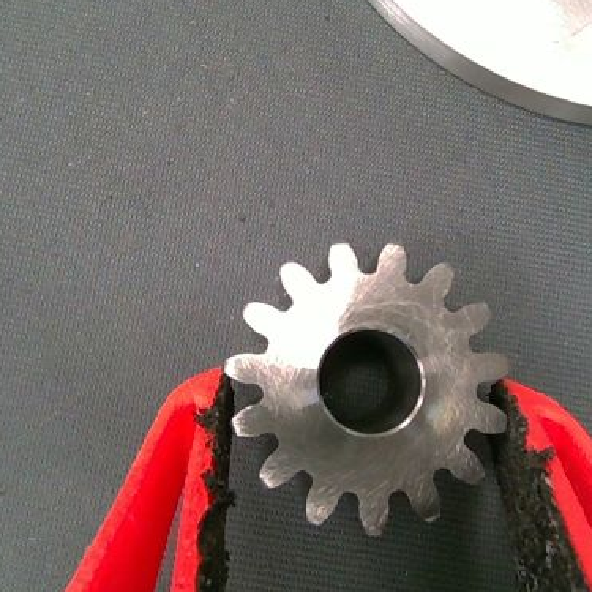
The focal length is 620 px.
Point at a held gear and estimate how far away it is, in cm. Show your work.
Pixel: (278, 381)
Edge pixels: (239, 433), (472, 350)
Size in pixels = √((472 - 239)² + (433 - 350)²) = 247 px
Actual size ≈ 3.8 cm
Distance = focal length · actual size / size in pixels = 620 · 3.8 / 247 = 9.5 cm
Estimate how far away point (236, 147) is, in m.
0.12
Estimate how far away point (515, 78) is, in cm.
11.6
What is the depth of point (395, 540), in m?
0.10
